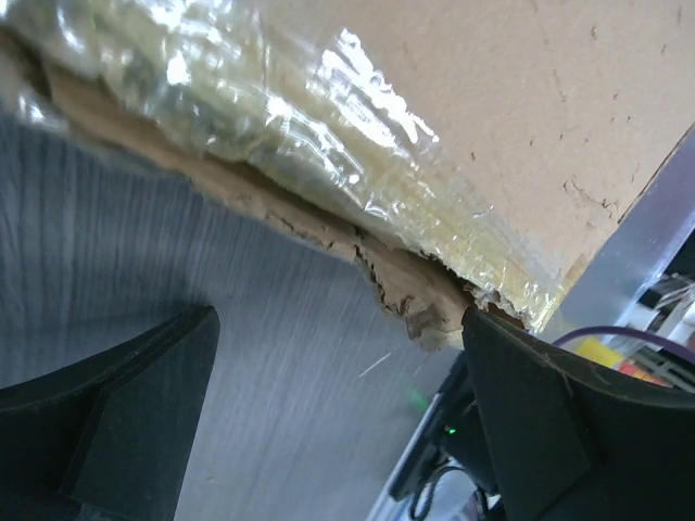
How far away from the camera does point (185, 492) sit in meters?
0.20

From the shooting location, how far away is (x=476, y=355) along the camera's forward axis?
135 millimetres

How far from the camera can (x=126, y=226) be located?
0.388 ft

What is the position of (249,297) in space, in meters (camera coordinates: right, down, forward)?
(-0.037, 0.013, 0.161)

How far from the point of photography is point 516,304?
0.16 metres

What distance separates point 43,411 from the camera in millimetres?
64

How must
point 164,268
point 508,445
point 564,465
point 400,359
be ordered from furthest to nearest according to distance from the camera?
1. point 400,359
2. point 164,268
3. point 508,445
4. point 564,465

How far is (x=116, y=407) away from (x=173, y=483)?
0.04 meters

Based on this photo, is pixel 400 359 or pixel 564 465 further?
pixel 400 359

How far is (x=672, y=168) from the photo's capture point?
424 millimetres

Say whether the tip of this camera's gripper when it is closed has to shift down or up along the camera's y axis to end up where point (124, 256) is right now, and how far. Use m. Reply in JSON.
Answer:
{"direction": "up", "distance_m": 0.020}

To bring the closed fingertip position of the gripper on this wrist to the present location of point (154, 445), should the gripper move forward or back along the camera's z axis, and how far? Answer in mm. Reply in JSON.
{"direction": "back", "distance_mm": 49}

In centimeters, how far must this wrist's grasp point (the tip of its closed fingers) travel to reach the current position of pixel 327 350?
6.8

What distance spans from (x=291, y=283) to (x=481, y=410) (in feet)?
0.28

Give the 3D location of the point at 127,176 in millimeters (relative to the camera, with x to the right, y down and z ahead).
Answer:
(-58, -23, 112)

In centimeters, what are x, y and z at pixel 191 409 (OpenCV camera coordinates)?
(-4.6, 4.3, 12.5)

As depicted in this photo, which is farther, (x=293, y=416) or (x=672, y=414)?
(x=293, y=416)

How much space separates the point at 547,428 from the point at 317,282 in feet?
0.36

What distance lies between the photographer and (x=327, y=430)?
256 millimetres

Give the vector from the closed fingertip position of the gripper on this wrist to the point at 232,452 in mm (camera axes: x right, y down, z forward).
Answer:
(-53, 74, 57)

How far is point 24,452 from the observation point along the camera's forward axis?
6.0cm

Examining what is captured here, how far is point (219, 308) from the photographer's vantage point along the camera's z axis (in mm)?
155

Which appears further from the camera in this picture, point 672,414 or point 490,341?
point 490,341

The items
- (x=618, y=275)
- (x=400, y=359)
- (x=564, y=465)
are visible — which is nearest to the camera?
(x=564, y=465)

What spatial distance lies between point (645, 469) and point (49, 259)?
0.13 meters

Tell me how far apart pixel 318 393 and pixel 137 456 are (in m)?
0.14
